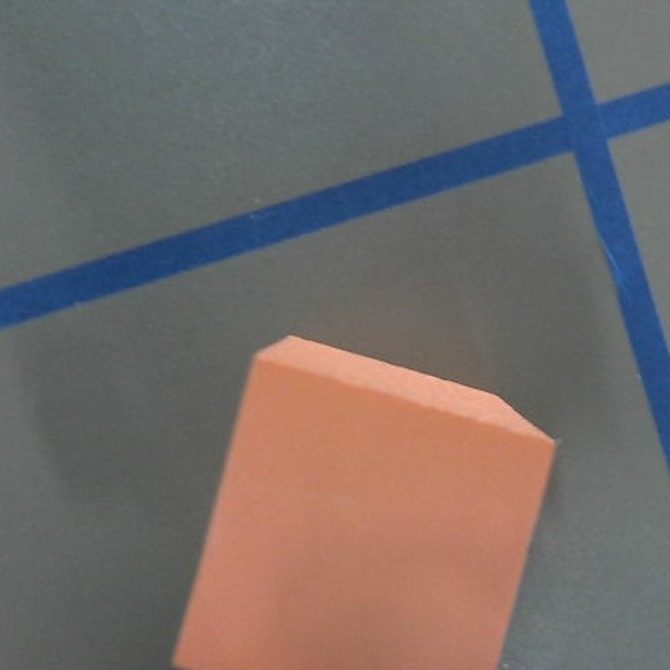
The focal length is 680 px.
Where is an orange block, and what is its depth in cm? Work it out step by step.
Location: (382, 491)
Edges: (218, 497), (520, 578)
Size in pixels = √((520 − 218)² + (578 − 497)²) = 313 px
Actual size ≈ 5.8 cm
Distance = focal length × actual size / size in pixels = 680 × 5.8 / 313 = 12.6 cm
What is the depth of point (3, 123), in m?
0.187
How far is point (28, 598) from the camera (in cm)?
19.4
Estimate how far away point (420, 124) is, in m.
0.194
